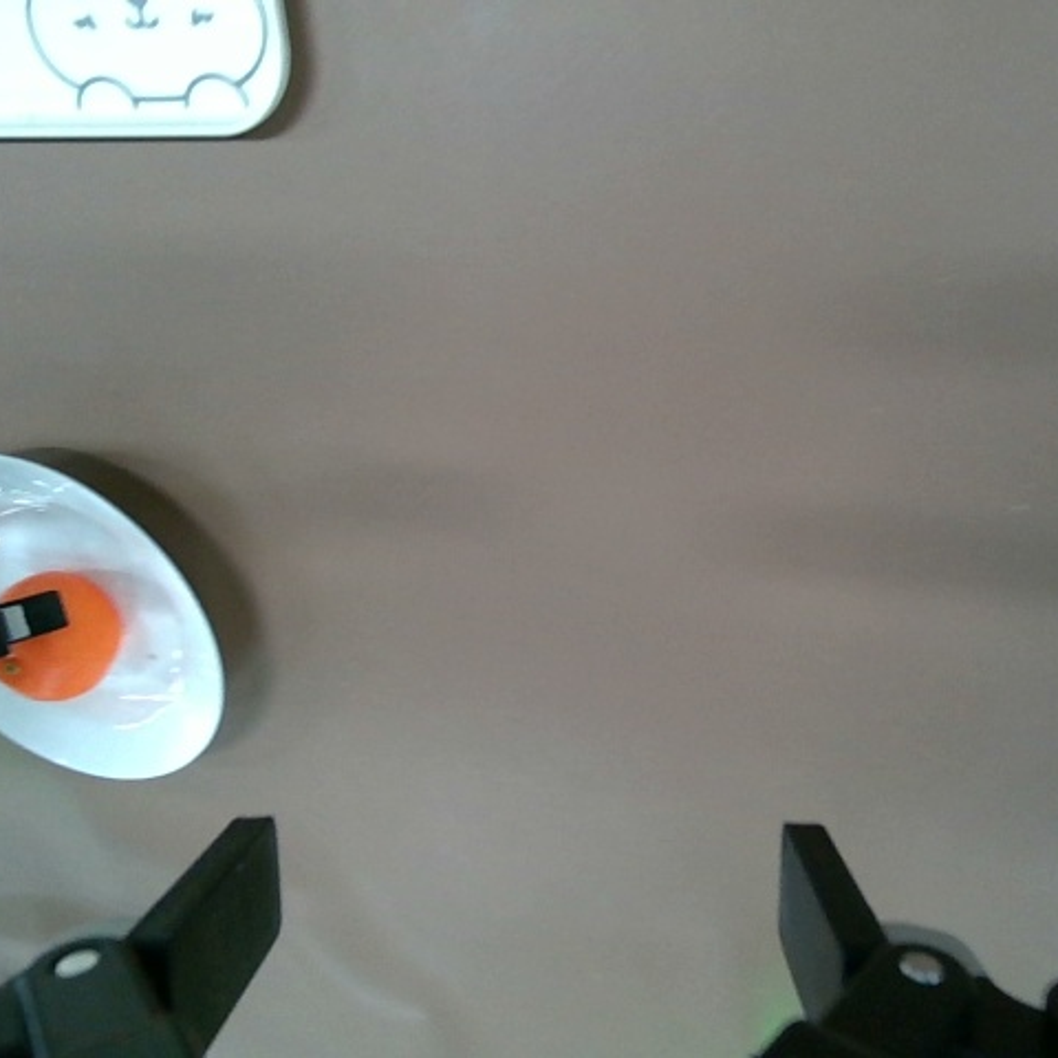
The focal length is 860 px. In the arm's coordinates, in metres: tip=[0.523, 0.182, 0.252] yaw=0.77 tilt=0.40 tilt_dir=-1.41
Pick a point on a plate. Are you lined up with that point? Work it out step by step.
Plate: pixel (159, 715)
Spot straight below the gripper: (694, 430)
Error right in the image ≈ -0.322 m
Error up in the image ≈ -0.201 m
Image right, in the arm's axes = (cos(yaw), sin(yaw)) = (cos(0.77), sin(0.77)) = (0.718, 0.696)
Image up, in the arm's axes = (-sin(yaw), cos(yaw)) = (-0.696, 0.718)
Move = error right * image right + error up * image up = -0.322 * (0.718, 0.696) + (-0.201) * (-0.696, 0.718) = (-0.091, -0.368) m
Target = tip + move = (0.523, 0.182) + (-0.091, -0.368) = (0.432, -0.186) m
Distance to move = sqrt((-0.091)^2 + (-0.368)^2) = 0.379 m
Lined up (within 0.02 m)? 0.379 >= 0.02, so no
